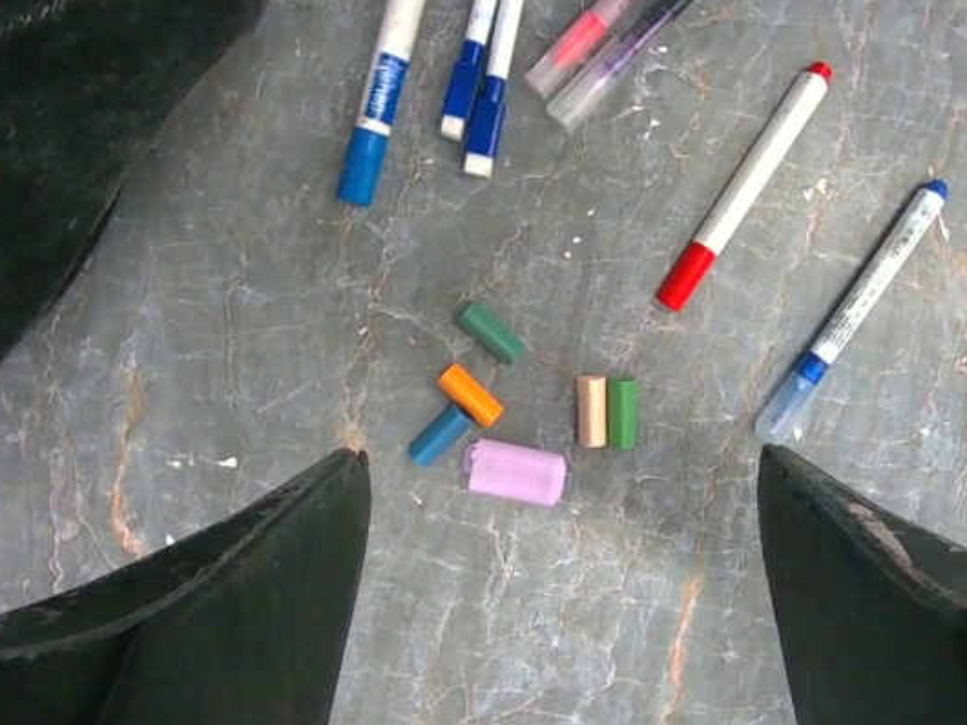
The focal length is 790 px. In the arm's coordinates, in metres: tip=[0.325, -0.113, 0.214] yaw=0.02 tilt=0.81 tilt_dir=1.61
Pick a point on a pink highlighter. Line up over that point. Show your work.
Pink highlighter: pixel (588, 30)
Where the gripper would land: (574, 375)
Offset right in the picture ≈ 0.007 m
Offset up in the picture ≈ 0.146 m
Picture right, in the arm's axes = (cos(yaw), sin(yaw)) = (cos(0.02), sin(0.02)) = (1.000, 0.020)
Picture up, in the arm's axes = (-sin(yaw), cos(yaw)) = (-0.020, 1.000)
Move = offset right * picture right + offset up * picture up = 0.007 * (1.000, 0.020) + 0.146 * (-0.020, 1.000) = (0.004, 0.146) m
New position = tip + move = (0.325, -0.113) + (0.004, 0.146) = (0.329, 0.033) m
Length of the move = sqrt(0.004^2 + 0.146^2) = 0.146 m
Already lined up (within 0.02 m)? 0.146 >= 0.02, so no
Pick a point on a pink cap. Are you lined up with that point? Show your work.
Pink cap: pixel (511, 472)
Where the gripper would land: (574, 375)
Offset right in the picture ≈ -0.027 m
Offset up in the picture ≈ -0.039 m
Picture right, in the arm's axes = (cos(yaw), sin(yaw)) = (cos(0.02), sin(0.02)) = (1.000, 0.020)
Picture up, in the arm's axes = (-sin(yaw), cos(yaw)) = (-0.020, 1.000)
Move = offset right * picture right + offset up * picture up = -0.027 * (1.000, 0.020) + (-0.039) * (-0.020, 1.000) = (-0.026, -0.040) m
New position = tip + move = (0.325, -0.113) + (-0.026, -0.040) = (0.299, -0.153) m
Length of the move = sqrt((-0.026)^2 + (-0.040)^2) = 0.048 m
Lined up (within 0.02 m)? 0.048 >= 0.02, so no
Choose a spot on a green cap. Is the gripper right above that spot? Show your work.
Green cap: pixel (480, 322)
Where the gripper would land: (574, 375)
Offset right in the picture ≈ -0.040 m
Offset up in the picture ≈ 0.024 m
Picture right, in the arm's axes = (cos(yaw), sin(yaw)) = (cos(0.02), sin(0.02)) = (1.000, 0.020)
Picture up, in the arm's axes = (-sin(yaw), cos(yaw)) = (-0.020, 1.000)
Move = offset right * picture right + offset up * picture up = -0.040 * (1.000, 0.020) + 0.024 * (-0.020, 1.000) = (-0.040, 0.023) m
New position = tip + move = (0.325, -0.113) + (-0.040, 0.023) = (0.285, -0.090) m
Length of the move = sqrt((-0.040)^2 + 0.023^2) = 0.046 m
Lined up (within 0.02 m)? 0.046 >= 0.02, so no
